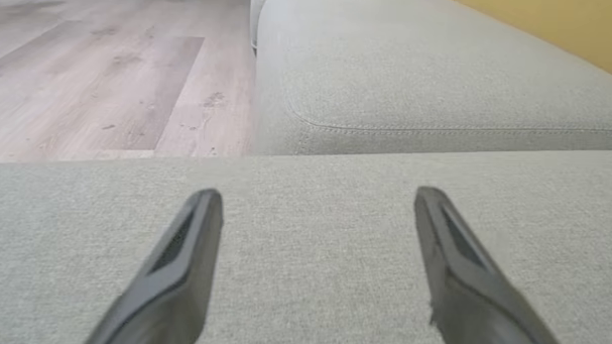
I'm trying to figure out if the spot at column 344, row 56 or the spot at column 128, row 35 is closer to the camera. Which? The spot at column 344, row 56.
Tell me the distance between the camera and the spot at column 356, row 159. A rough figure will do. About 39cm.
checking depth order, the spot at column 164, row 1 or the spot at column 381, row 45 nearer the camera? The spot at column 381, row 45.
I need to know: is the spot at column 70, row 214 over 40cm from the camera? No.
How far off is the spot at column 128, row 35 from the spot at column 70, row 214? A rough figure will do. About 214cm.
